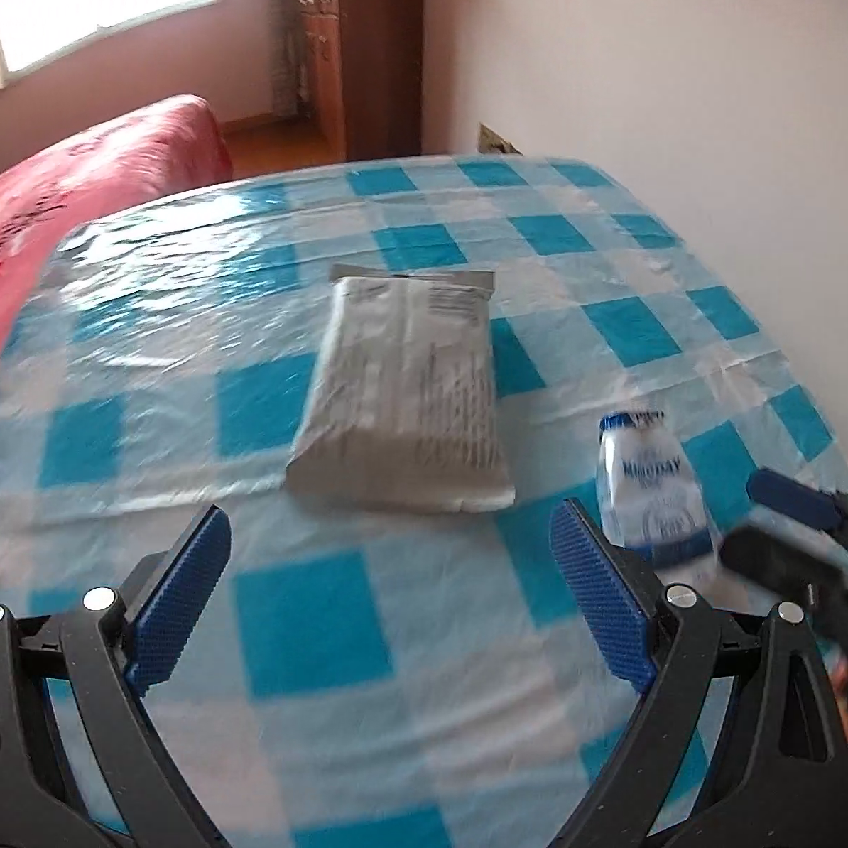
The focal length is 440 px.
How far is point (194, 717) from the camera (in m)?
0.120
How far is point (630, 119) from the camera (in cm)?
56.5
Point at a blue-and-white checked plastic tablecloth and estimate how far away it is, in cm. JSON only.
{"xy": [325, 636], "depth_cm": 14.6}
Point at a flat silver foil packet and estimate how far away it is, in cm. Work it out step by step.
Pixel: (407, 394)
Opposite edges: (310, 386), (496, 394)
Apparent size = sqrt((496 - 310)^2 + (394 - 386)^2) = 186 px
True size ≈ 8.5 cm
Depth = focal length * true size / apparent size = 440 * 8.5 / 186 = 20.1 cm
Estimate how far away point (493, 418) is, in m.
0.189
